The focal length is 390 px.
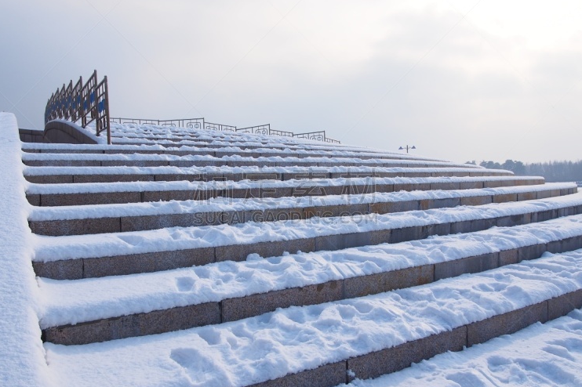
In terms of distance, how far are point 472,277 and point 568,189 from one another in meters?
7.04

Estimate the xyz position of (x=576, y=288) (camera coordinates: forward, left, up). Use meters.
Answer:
(3.53, -2.53, -0.85)

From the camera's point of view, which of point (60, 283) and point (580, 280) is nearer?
point (60, 283)

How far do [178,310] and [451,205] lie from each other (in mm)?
4635

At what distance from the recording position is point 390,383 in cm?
231

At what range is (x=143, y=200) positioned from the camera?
420cm

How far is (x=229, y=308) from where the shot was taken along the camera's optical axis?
2600 millimetres

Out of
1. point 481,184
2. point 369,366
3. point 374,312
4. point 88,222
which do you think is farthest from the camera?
point 481,184

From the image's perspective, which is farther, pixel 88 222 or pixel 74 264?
pixel 88 222

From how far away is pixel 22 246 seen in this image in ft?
8.22

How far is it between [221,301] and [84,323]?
0.80m

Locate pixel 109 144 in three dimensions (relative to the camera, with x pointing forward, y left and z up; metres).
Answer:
(6.78, 3.13, 0.84)

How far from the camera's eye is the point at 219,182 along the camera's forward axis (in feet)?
16.8

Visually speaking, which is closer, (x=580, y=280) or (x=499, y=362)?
(x=499, y=362)

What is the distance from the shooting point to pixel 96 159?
5200mm

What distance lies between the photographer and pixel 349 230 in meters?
3.97

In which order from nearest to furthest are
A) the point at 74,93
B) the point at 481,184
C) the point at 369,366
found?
the point at 369,366
the point at 481,184
the point at 74,93

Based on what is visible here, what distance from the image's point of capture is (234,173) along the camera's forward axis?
558cm

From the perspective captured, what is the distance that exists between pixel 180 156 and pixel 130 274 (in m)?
3.84

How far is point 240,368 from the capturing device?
6.66 ft

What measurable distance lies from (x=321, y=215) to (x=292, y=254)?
1108 mm

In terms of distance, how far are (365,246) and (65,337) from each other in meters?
2.69

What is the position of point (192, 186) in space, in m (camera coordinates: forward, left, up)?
(4.65, 1.16, 0.09)
